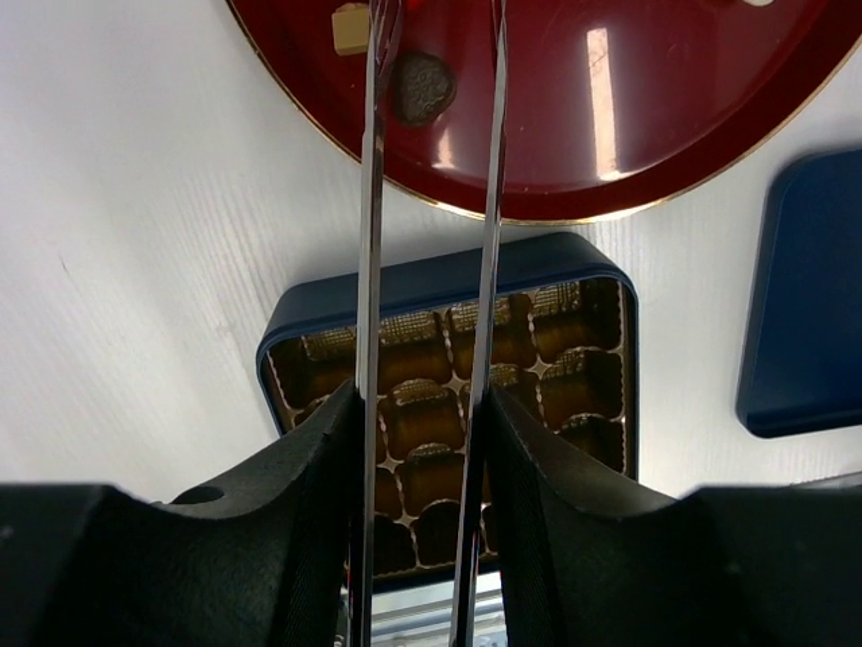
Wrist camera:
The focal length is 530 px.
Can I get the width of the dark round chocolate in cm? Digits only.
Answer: 2.8
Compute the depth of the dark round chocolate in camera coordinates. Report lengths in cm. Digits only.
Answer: 23.4
